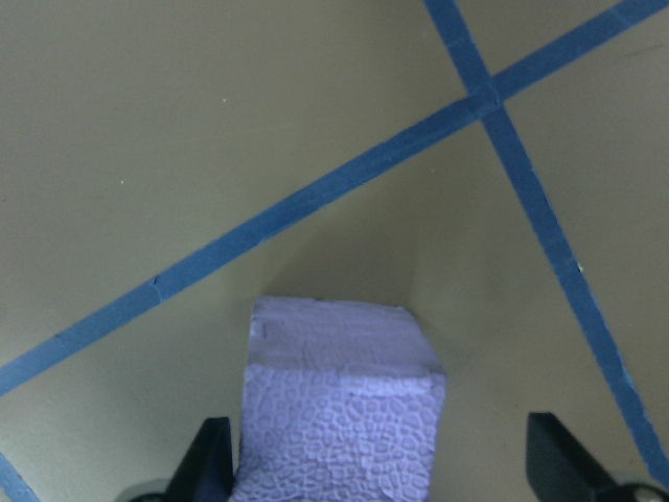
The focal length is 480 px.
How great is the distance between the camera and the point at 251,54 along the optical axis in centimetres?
17.0

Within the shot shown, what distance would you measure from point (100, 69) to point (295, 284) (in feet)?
0.339

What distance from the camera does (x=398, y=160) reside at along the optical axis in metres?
0.180

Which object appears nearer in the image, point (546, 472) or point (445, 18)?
point (546, 472)

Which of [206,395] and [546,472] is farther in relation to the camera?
[206,395]

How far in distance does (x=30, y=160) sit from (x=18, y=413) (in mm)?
101

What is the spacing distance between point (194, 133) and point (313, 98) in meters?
0.044

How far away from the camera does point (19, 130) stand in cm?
17.1

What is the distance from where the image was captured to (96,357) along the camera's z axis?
189 millimetres

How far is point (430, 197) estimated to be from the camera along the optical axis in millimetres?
183

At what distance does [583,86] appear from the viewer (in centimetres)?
17.8

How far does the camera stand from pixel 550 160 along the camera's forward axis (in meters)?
0.182

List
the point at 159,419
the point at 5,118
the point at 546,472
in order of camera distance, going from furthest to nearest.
the point at 159,419
the point at 5,118
the point at 546,472

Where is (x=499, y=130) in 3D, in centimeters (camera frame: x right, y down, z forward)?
(5.9, -4.4, 17.9)

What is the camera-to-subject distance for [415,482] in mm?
136

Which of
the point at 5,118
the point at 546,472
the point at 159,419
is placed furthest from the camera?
the point at 159,419

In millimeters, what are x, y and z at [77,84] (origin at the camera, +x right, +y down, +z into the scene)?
(-92, -58, 169)

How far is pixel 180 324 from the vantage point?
18.8 cm

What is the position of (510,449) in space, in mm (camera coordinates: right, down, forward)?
(73, 86, 206)

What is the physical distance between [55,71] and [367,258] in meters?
0.129

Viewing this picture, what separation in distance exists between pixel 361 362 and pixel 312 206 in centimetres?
6.7

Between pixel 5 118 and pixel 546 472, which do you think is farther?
pixel 5 118
